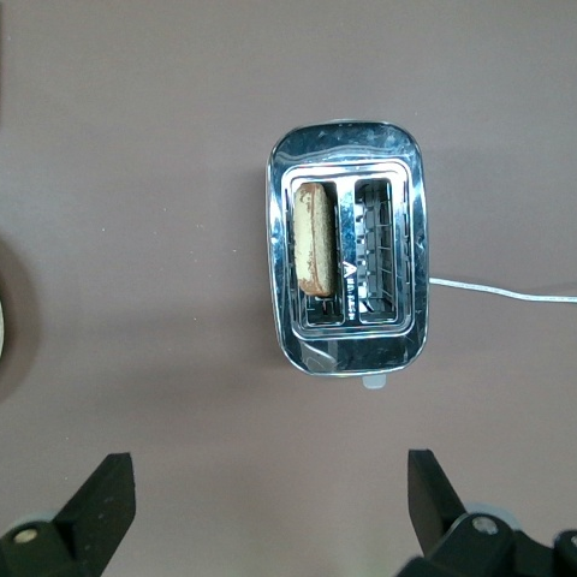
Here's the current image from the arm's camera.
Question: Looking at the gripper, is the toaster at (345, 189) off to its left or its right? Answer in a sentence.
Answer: To line up with the toaster at (345, 189), the gripper must shift right.

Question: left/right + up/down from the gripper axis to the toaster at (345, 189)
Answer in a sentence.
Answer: It's 5.5 cm right and 12.3 cm up in the gripper's frame.

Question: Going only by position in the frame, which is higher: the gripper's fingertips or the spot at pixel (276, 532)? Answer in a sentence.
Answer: In the frame, the gripper's fingertips appear higher than the spot at pixel (276, 532).

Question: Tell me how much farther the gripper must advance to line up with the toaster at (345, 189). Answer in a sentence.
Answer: In the pointing direction, the distance still to close between the jaws and the toaster at (345, 189) is 29.9 cm.

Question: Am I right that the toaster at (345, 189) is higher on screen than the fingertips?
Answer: Yes.

